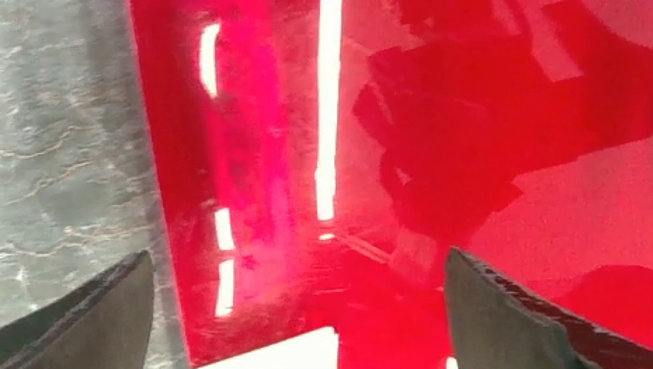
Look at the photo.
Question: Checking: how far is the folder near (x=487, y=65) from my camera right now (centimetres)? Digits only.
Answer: 23.3

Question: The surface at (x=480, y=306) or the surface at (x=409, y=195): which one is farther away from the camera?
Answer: surface at (x=409, y=195)

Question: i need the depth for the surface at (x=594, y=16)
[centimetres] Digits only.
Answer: 24.7

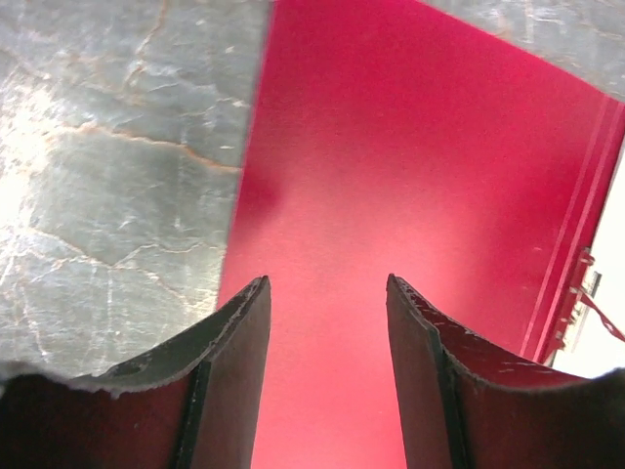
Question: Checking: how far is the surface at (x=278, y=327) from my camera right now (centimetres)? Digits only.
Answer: 22.5

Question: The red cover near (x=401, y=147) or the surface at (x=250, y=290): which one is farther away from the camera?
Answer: red cover near (x=401, y=147)

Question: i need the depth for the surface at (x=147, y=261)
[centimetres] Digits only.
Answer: 19.0

